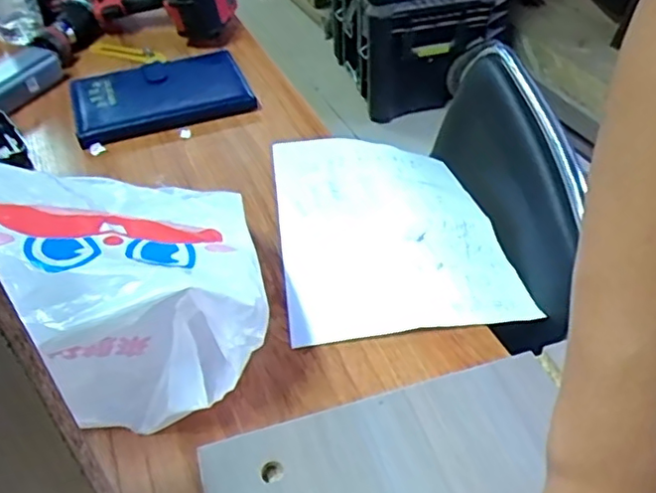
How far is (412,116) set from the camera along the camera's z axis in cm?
200.1

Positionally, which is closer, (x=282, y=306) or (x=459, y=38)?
(x=282, y=306)

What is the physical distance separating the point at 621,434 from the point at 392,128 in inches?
67.76

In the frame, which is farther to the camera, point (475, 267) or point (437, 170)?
point (437, 170)

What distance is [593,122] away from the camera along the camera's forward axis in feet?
6.167

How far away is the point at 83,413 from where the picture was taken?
464mm

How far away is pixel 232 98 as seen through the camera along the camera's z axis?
0.761 meters

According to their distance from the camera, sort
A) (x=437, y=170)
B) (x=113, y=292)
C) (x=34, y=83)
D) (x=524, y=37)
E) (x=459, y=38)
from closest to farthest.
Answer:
(x=113, y=292), (x=437, y=170), (x=34, y=83), (x=459, y=38), (x=524, y=37)

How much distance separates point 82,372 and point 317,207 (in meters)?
0.259

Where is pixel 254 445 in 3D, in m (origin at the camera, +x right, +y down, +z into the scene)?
(-0.049, 0.133, 0.422)

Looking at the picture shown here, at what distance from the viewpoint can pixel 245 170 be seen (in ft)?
2.241

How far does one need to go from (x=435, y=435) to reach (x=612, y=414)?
5.10 inches

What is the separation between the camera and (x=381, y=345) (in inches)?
19.65

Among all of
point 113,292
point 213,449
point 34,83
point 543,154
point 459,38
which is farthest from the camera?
point 459,38

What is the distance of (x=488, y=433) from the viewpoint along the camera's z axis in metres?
0.418

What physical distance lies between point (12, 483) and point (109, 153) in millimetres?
493

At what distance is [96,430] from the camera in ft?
1.491

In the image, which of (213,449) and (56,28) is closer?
(213,449)

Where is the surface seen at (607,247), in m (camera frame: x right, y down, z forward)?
(0.150, 0.001, 0.338)

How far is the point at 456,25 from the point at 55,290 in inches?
67.63

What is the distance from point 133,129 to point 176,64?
133 mm

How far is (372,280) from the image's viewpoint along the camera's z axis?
21.77 inches

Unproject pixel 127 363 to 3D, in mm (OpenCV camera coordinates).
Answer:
(-157, 91, 492)
